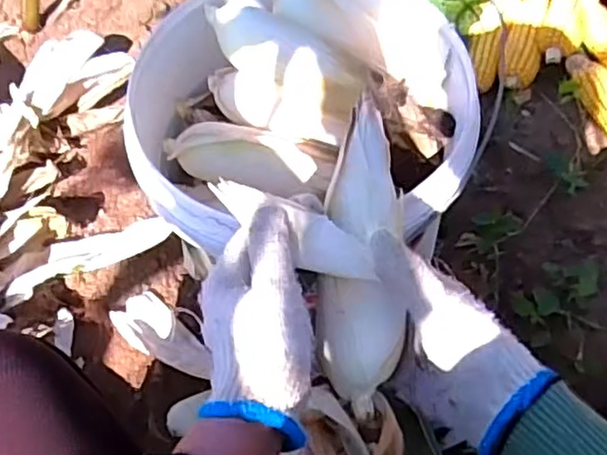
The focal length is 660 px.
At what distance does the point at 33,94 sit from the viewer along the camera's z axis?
838mm

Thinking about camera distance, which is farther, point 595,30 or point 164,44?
point 595,30

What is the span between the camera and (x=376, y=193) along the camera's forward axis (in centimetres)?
45.3

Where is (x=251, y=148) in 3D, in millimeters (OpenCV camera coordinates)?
(-50, -76, 629)

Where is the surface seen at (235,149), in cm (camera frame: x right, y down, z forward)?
(-6.6, -7.5, 63.3)

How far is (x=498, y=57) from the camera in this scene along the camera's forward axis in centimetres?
92.1

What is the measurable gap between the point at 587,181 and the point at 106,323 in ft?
2.033

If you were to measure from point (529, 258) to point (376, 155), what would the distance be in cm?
42.2

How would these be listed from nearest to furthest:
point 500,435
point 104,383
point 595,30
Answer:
point 500,435, point 104,383, point 595,30

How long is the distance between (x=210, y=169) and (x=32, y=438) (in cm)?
35.3

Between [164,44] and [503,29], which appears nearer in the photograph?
[164,44]

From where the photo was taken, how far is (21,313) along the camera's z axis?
0.734 meters

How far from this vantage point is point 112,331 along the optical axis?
0.794 m

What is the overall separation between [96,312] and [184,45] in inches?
13.76

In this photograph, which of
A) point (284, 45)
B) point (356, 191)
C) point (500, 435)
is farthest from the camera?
point (284, 45)

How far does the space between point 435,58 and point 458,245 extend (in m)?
0.301

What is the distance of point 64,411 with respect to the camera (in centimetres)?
35.5

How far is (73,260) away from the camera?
807 mm

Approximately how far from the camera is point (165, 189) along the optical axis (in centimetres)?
53.9

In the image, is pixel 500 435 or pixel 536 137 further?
pixel 536 137

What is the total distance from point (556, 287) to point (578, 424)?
0.457 m

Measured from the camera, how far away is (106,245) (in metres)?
0.829

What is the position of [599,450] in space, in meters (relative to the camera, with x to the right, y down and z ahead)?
(0.152, 0.115, 0.349)
